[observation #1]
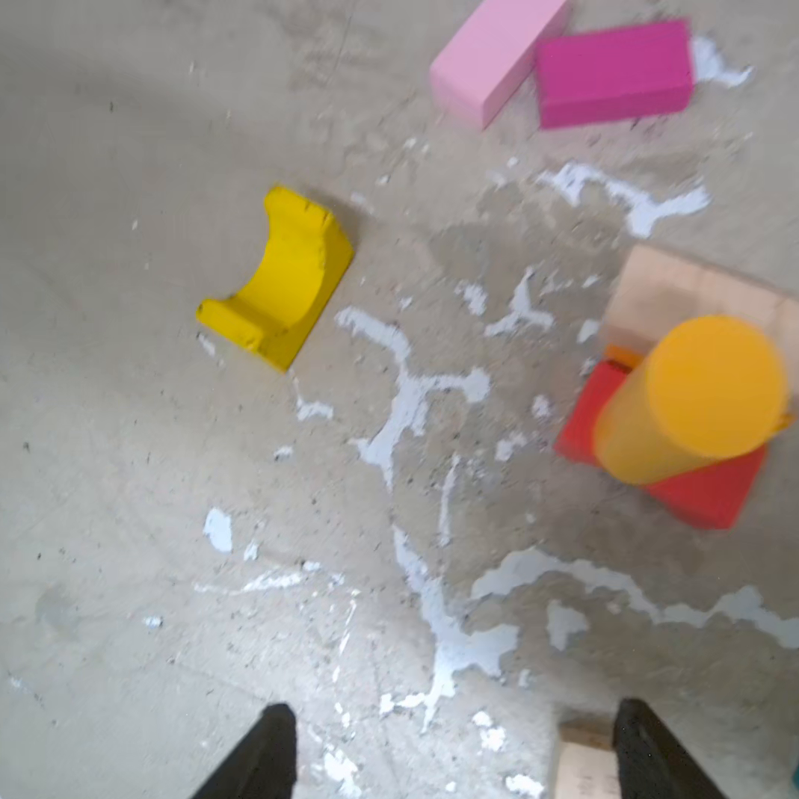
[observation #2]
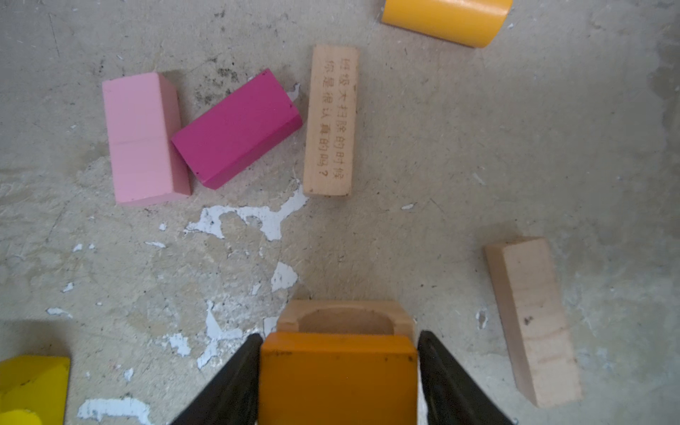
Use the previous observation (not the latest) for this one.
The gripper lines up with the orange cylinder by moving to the right.
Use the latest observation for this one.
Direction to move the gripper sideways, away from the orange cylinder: left.
